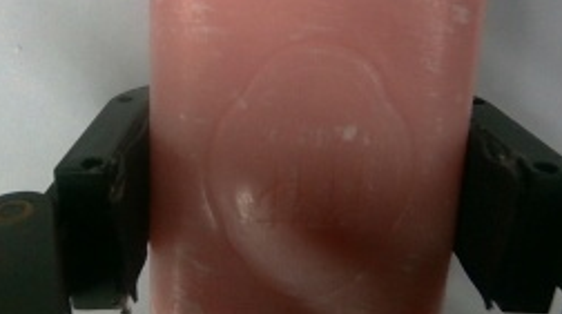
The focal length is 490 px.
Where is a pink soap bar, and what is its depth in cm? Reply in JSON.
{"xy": [315, 16], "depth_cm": 6.5}
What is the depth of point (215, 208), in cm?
7.1
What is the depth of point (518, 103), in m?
0.104
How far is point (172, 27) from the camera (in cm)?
6.8
